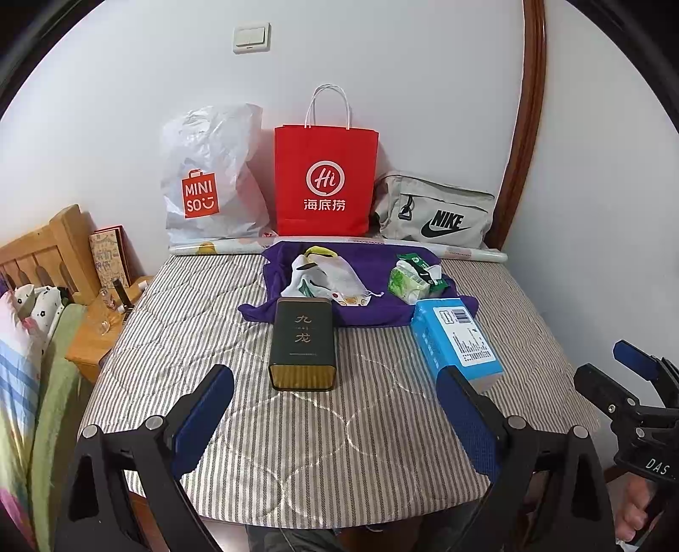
Compare the depth of the paper roll at pixel (220,246) and the blue tissue box at pixel (458,339); which is closer to the camera?

The blue tissue box, it seems.

How far is the blue tissue box at pixel (458,339) away from the paper roll at pixel (220,246)?

Best guess: 20.0 inches.

What is the depth separation between the dark green tin at pixel (302,339) and the grey Nike bag at pixel (437,212), the farther of the two?

by 10.8 inches

Camera distance of the white drawstring pouch at pixel (330,275)?

Estimated at 18.0 inches.

Verify: the purple cloth at pixel (373,263) has smaller depth from the camera than the white Miniso bag at pixel (211,178). (yes/no)

no

